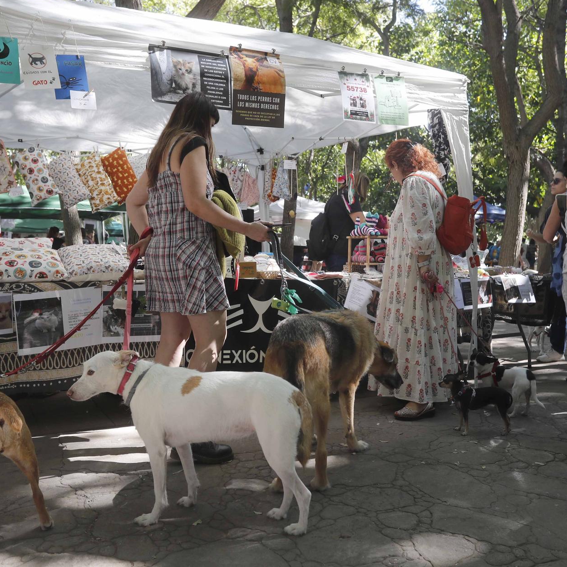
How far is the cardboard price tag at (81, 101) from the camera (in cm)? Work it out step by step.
Edges: (70, 99), (95, 99)
Actual size ≈ 18.5 cm
Size in pixels = 95 - 70 = 25 px
Focal length ≈ 600 px
Depth = focal length * actual size / size in pixels = 600 * 18.5 / 25 = 444.0 cm
